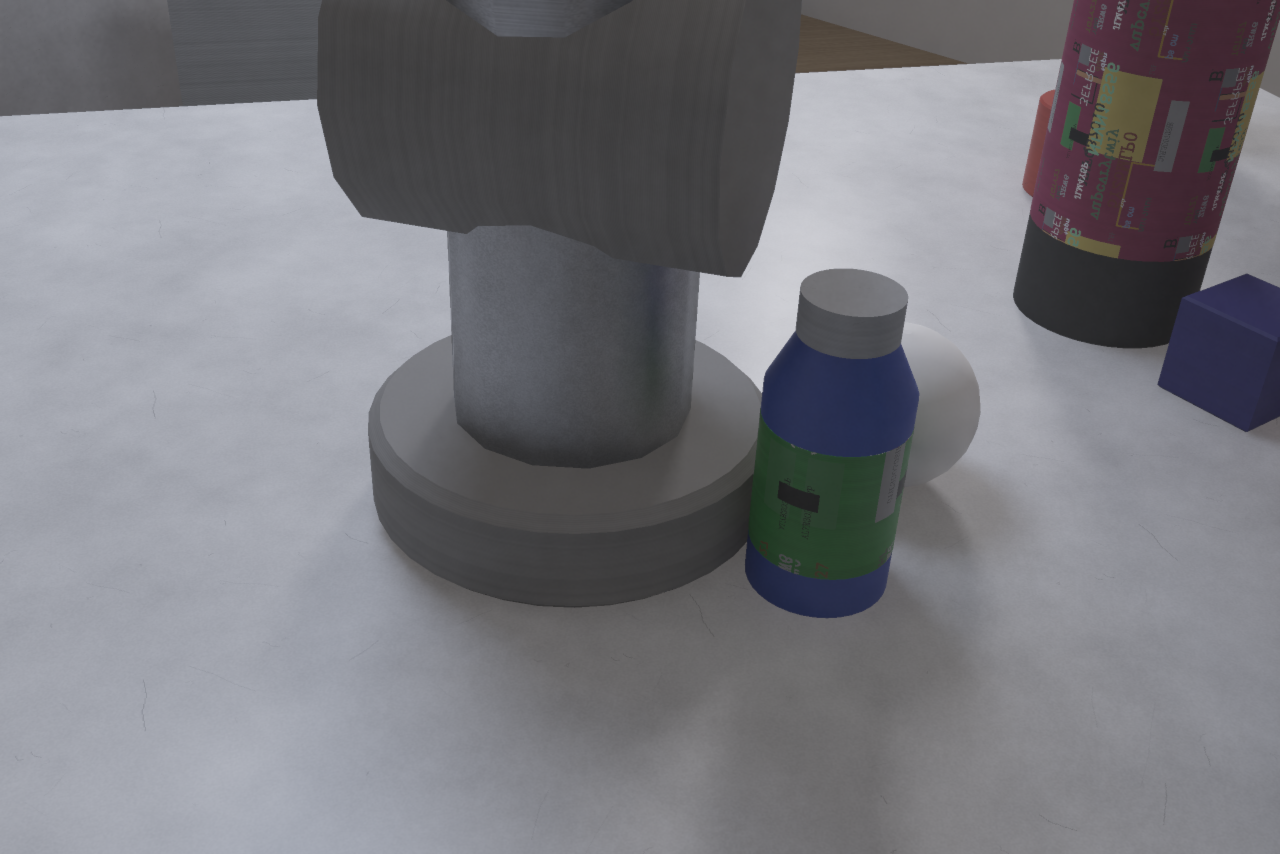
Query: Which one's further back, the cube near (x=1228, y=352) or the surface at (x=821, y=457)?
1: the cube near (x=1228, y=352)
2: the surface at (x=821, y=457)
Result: 1
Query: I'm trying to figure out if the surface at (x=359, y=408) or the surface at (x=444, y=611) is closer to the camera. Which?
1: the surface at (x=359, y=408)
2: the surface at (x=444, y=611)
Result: 2
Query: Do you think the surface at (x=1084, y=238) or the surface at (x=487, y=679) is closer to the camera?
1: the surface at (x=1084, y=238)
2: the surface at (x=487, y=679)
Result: 2
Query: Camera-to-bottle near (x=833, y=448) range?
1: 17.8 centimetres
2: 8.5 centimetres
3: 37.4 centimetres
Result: 3
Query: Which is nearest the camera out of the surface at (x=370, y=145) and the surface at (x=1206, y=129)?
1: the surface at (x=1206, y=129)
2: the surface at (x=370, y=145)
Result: 2
